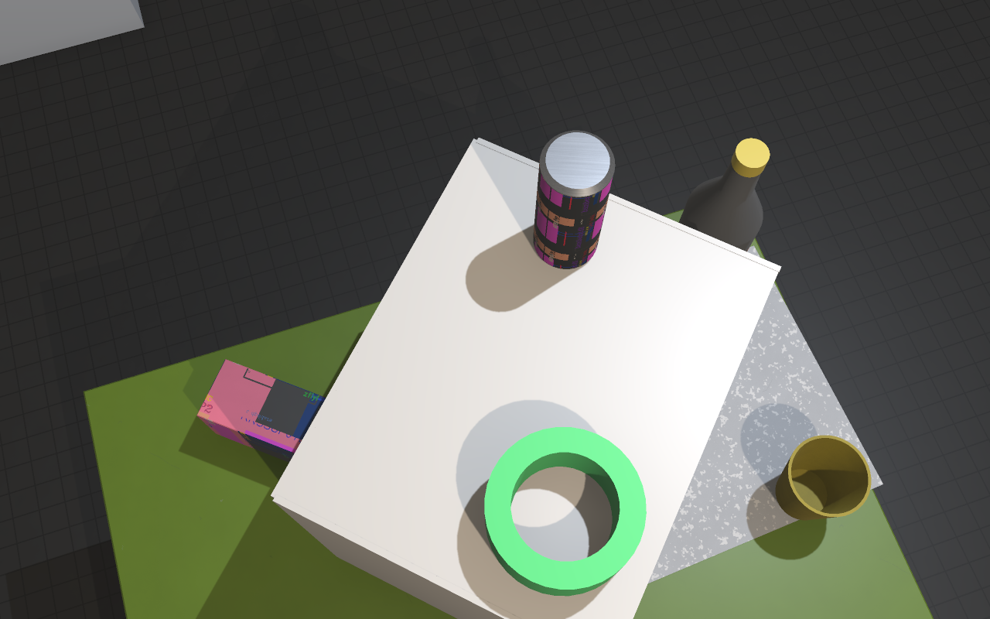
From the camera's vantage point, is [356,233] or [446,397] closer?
[446,397]

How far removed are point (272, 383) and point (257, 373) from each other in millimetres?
20

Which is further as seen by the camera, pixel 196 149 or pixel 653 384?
pixel 196 149

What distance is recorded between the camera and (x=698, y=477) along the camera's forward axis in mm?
1077

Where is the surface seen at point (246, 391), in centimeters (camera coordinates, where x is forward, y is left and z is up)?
(103.1, 25.7, -8.5)

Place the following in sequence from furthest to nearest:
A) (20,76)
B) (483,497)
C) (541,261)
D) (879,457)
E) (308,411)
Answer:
1. (20,76)
2. (879,457)
3. (308,411)
4. (541,261)
5. (483,497)

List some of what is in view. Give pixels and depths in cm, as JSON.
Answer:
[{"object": "can", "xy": [571, 198], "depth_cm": 69.2}, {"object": "cup", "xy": [824, 480], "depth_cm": 106.7}]

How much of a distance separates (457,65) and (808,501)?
122.5 centimetres

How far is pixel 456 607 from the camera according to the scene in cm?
85.2

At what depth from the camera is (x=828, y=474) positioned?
41.52 inches

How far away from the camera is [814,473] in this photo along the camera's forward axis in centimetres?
107.4

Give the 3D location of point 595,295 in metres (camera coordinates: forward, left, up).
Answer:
(0.803, -0.081, 0.012)

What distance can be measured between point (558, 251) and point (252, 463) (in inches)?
19.11

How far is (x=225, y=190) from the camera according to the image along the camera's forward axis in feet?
6.190

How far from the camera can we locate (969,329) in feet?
5.863

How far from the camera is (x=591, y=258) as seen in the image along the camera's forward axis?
2.674ft

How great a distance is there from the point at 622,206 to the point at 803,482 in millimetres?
426

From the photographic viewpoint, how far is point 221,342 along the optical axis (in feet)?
5.831
